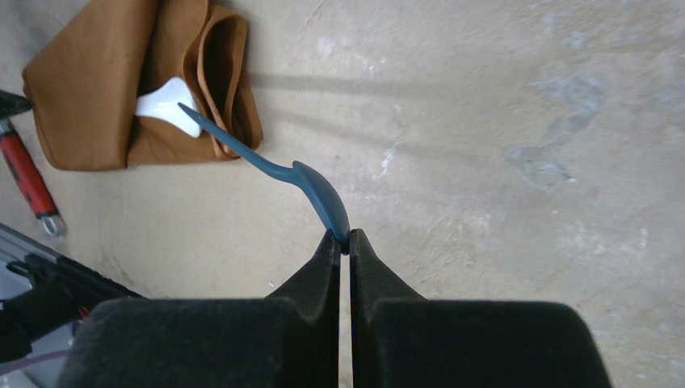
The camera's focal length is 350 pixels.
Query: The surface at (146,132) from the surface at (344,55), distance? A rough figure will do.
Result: 19 cm
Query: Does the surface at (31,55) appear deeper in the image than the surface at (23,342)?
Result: no
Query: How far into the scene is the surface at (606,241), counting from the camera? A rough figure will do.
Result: 18 cm
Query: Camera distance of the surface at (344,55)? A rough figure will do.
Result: 21 cm
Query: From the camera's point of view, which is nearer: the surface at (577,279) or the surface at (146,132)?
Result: the surface at (577,279)
